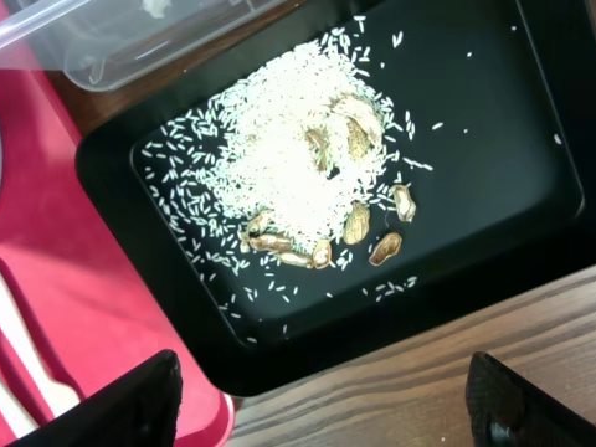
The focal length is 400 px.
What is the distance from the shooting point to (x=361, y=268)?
0.859ft

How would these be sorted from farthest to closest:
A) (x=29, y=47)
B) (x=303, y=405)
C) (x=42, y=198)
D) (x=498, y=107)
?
(x=303, y=405)
(x=42, y=198)
(x=498, y=107)
(x=29, y=47)

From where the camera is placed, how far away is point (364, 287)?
0.266 m

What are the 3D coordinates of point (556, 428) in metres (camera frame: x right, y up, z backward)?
(0.039, -0.031, -0.058)

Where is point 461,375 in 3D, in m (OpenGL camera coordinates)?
(0.116, -0.107, -0.277)

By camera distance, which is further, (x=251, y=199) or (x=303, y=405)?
(x=303, y=405)

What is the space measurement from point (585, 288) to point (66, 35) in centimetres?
32.1

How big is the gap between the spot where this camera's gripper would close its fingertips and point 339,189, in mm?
162

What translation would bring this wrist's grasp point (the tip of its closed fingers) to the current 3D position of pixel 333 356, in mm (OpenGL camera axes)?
(17, -49, -156)

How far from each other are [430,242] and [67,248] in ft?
0.805

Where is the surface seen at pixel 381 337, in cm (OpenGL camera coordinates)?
(5.2, -7.0, -24.5)

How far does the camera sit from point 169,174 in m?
0.262

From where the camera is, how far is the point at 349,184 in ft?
0.803

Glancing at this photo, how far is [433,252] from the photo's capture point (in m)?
0.253

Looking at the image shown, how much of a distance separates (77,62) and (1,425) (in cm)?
29.9

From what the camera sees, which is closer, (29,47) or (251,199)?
(29,47)

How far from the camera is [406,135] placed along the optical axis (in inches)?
9.22

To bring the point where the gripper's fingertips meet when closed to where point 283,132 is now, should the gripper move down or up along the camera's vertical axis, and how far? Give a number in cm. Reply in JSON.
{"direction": "up", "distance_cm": 8.9}

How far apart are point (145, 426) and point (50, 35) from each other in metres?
0.164

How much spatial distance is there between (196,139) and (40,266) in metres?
0.150

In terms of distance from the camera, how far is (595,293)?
248mm

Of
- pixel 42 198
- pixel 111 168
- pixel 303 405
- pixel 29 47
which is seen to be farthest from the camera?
pixel 303 405

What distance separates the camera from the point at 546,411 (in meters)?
0.062

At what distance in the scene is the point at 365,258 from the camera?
0.259 metres

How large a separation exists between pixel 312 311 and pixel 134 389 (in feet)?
0.678

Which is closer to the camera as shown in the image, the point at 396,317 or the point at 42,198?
the point at 396,317

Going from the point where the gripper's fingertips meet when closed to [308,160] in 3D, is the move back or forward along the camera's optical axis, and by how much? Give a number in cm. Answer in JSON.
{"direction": "forward", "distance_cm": 14.6}
